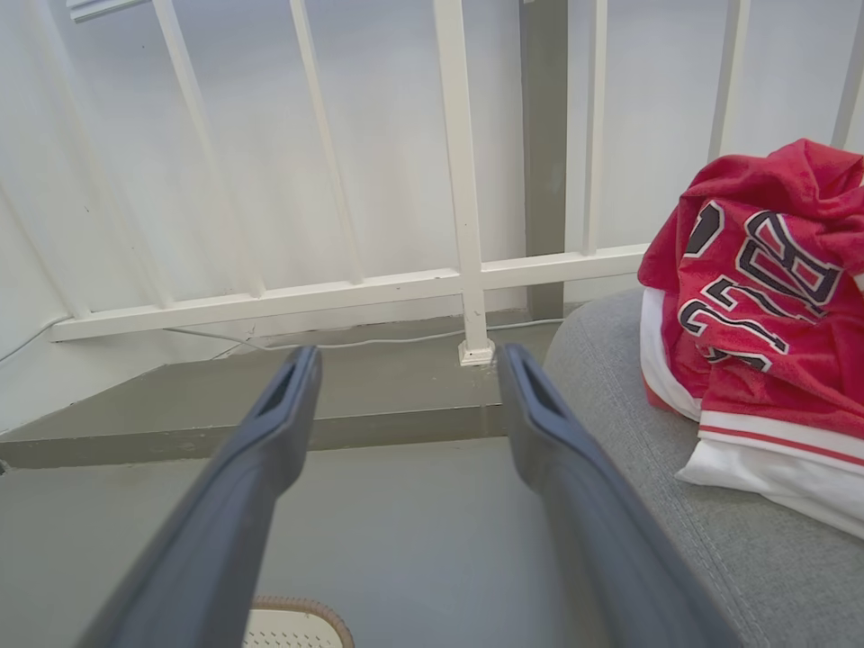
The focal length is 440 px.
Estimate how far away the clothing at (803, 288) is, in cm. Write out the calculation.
Real span ≈ 20.8 cm
Edges: (803, 140), (803, 512)
Apparent span = 512 - 140 = 372 px
Depth = focal length · real span / apparent span = 440 · 20.8 / 372 = 24.6 cm
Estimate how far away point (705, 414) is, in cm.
26.4
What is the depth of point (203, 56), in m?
0.871
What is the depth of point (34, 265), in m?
0.862
